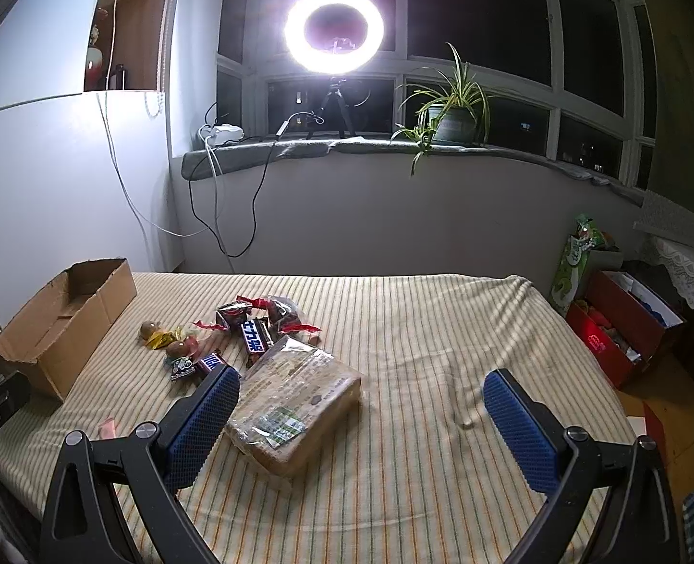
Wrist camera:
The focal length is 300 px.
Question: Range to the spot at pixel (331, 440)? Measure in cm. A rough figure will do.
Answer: 21 cm

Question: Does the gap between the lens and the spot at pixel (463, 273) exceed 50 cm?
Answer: yes

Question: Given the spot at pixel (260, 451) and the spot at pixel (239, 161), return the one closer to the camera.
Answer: the spot at pixel (260, 451)

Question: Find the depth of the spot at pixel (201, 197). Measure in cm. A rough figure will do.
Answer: 71 cm

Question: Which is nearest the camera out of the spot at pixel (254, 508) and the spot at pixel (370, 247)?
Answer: the spot at pixel (254, 508)

